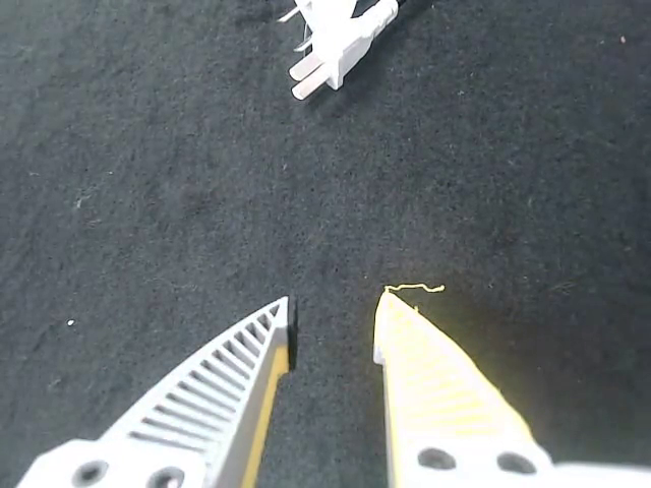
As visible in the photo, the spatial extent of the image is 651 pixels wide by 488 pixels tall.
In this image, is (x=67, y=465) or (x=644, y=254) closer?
(x=67, y=465)

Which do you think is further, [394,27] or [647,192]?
[394,27]

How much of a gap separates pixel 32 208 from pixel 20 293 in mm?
37

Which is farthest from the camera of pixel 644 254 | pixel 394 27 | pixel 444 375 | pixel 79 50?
pixel 79 50

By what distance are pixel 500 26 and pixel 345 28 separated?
0.060m

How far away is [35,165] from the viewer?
8.11 inches

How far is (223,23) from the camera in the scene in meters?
0.208

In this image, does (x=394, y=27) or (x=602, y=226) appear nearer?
(x=602, y=226)

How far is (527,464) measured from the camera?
0.238 feet

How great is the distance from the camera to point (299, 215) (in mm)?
172

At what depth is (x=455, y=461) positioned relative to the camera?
7.4cm

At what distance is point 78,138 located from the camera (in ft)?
0.673

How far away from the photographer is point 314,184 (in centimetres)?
17.5

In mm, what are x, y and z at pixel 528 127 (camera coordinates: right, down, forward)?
(76, -39, 164)

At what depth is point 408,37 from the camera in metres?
0.186

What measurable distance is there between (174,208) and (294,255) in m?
0.054

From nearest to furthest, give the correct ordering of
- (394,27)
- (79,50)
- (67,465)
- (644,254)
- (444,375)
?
(67,465)
(444,375)
(644,254)
(394,27)
(79,50)

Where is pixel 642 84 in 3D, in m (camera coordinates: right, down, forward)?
(0.114, -0.054, 0.161)

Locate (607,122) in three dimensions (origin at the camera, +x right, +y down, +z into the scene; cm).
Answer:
(10.0, -4.0, 15.9)

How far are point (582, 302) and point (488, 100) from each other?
0.255ft

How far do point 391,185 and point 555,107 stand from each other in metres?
0.064

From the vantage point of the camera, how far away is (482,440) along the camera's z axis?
0.257ft

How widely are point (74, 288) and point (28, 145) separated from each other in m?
0.076
